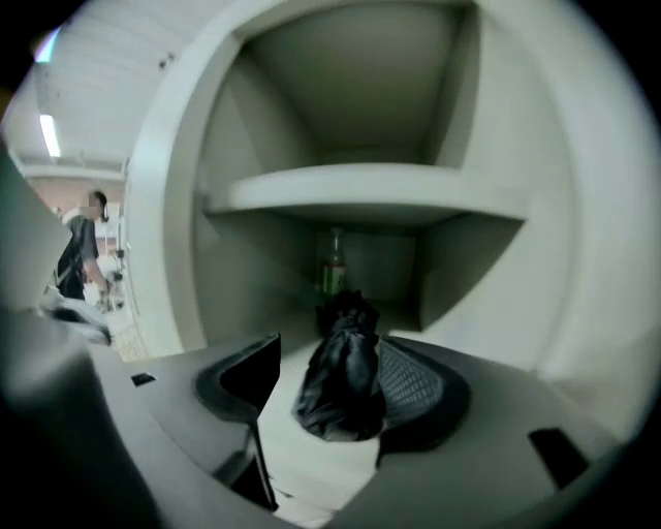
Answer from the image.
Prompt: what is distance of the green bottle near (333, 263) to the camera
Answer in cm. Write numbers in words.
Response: forty centimetres

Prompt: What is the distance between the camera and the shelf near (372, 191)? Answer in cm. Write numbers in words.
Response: ten centimetres

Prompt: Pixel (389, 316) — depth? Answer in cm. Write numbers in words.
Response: thirty-three centimetres

